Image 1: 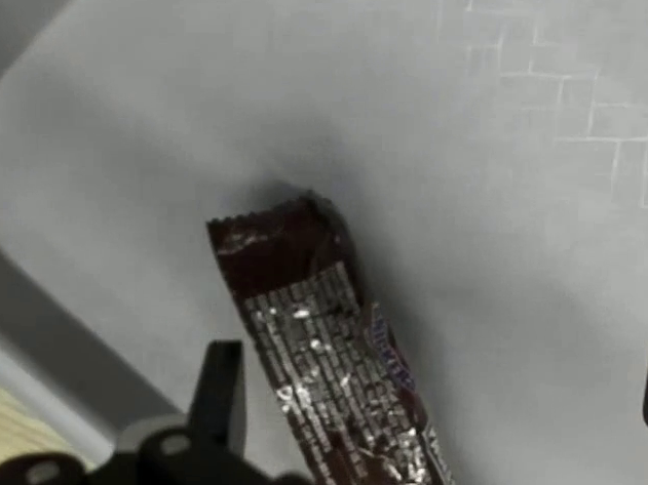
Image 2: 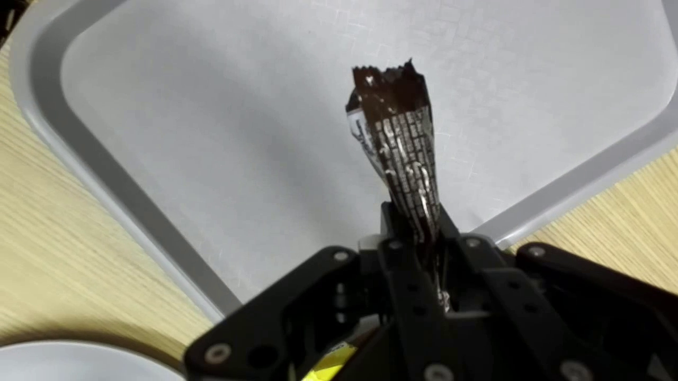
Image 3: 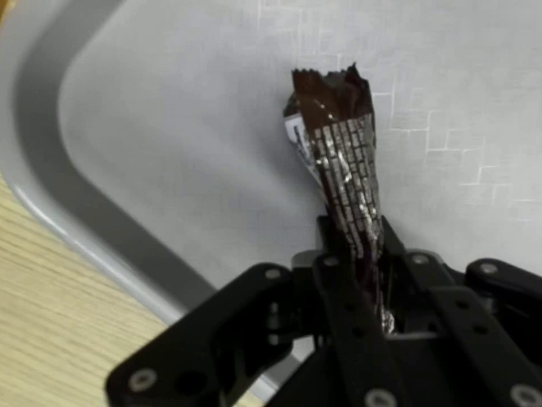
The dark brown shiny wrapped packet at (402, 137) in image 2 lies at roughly 14 cm from the camera.
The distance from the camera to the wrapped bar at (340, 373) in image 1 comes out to 18 cm.
